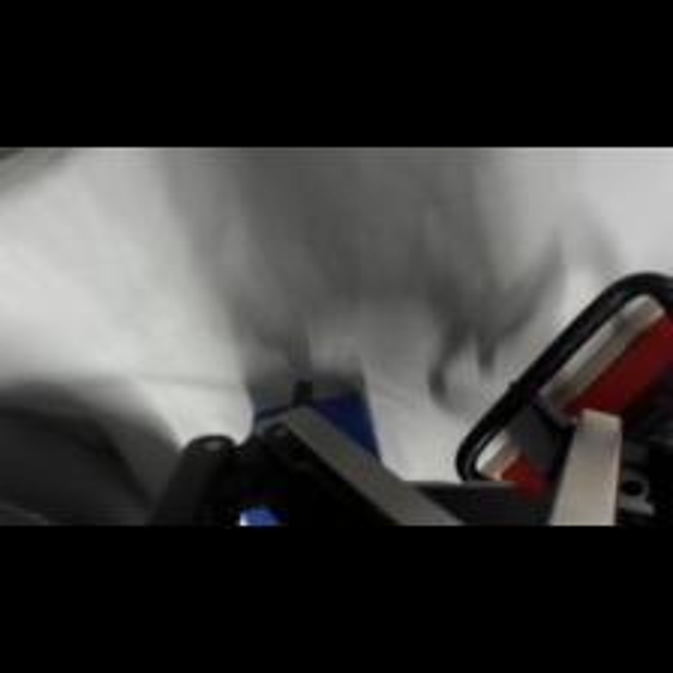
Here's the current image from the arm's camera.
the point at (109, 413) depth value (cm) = 16
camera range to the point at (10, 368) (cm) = 15
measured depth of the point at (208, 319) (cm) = 15
